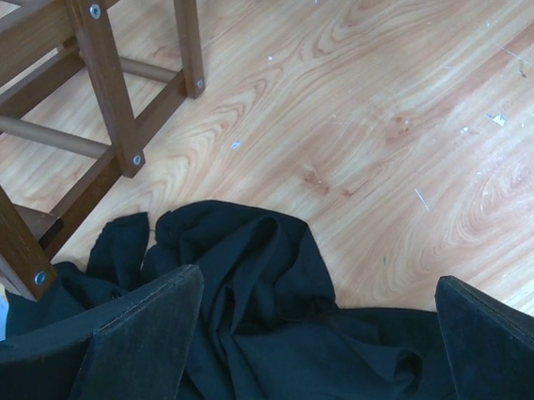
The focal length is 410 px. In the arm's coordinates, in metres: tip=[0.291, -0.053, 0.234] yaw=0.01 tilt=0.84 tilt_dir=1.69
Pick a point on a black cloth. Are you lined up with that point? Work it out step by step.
Black cloth: at (310, 372)
Going straight down, the gripper lands at: (350, 241)
Error right in the image ≈ -0.024 m
Error up in the image ≈ -0.096 m
Image right, in the arm's axes = (cos(yaw), sin(yaw)) = (cos(0.01), sin(0.01)) = (1.000, 0.010)
Image up, in the arm's axes = (-sin(yaw), cos(yaw)) = (-0.010, 1.000)
Move = error right × image right + error up × image up = -0.024 × (1.000, 0.010) + (-0.096) × (-0.010, 1.000) = (-0.023, -0.096) m
Goal = tip + move = (0.291, -0.053) + (-0.023, -0.096) = (0.268, -0.149) m
Distance to move = √((-0.023)² + (-0.096)²) = 0.099 m
Lined up (within 0.02 m)? 0.099 ≥ 0.02, so no
